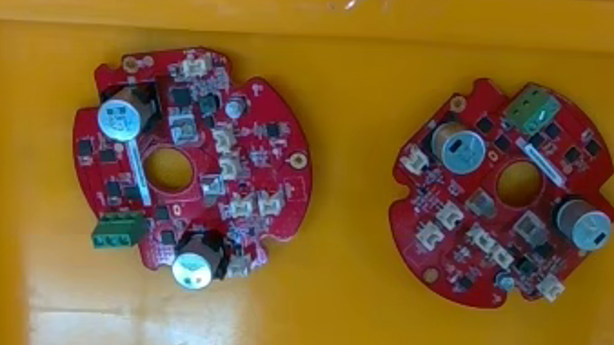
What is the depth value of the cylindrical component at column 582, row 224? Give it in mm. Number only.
269
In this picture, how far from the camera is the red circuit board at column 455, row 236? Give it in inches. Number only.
10.9
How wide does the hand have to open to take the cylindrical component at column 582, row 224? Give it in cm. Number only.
2.1
